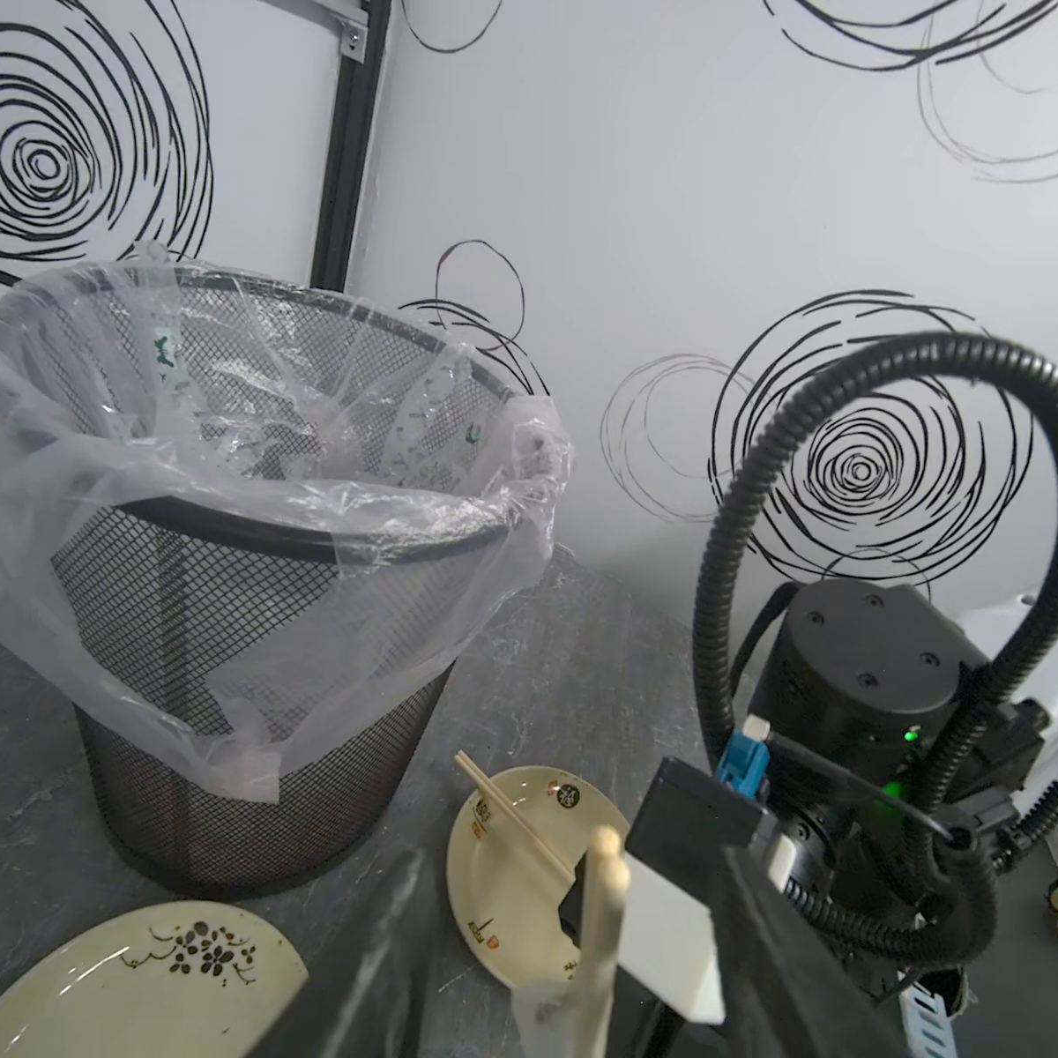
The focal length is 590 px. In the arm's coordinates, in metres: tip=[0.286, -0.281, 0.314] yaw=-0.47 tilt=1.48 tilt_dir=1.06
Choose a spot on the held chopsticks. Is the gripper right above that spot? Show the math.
Held chopsticks: pixel (599, 908)
Spot straight below the gripper: (570, 869)
Offset right in the image ≈ 0.004 m
Offset up in the image ≈ -0.006 m
Image right, in the arm's axes = (cos(yaw), sin(yaw)) = (cos(-0.47), sin(-0.47)) = (0.892, -0.453)
Image up, in the arm's axes = (-sin(yaw), cos(yaw)) = (0.453, 0.892)
Move = offset right × image right + offset up × image up = 0.004 × (0.892, -0.453) + (-0.006) × (0.453, 0.892) = (0.001, -0.007) m
Target = tip + move = (0.286, -0.281) + (0.001, -0.007) = (0.287, -0.288) m
Distance to move = √(0.001² + (-0.007)²) = 0.007 m
Lined up (within 0.02 m)? 0.007 < 0.02, so yes
